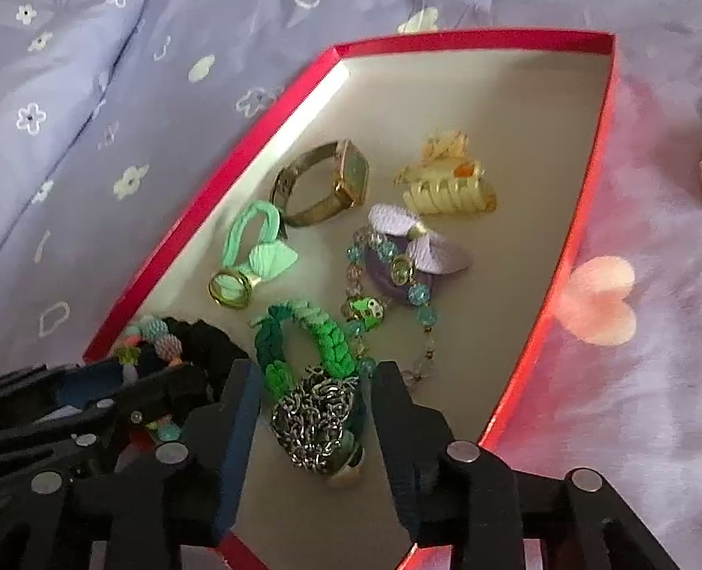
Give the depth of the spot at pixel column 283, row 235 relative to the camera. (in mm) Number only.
228
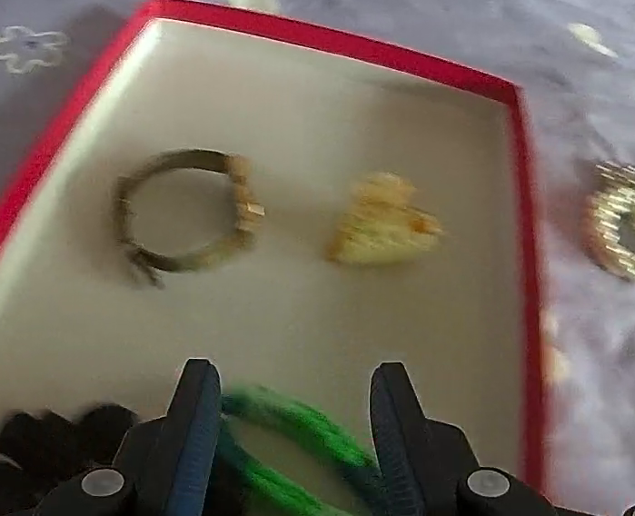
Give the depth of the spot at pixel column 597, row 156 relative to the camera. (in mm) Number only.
307
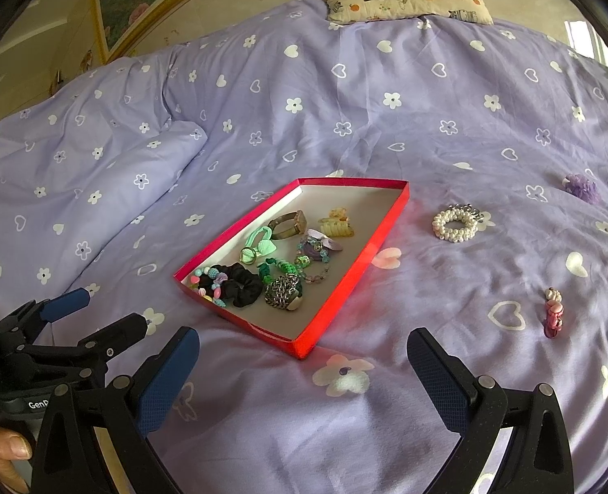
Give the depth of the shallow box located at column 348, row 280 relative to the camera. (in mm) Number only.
218
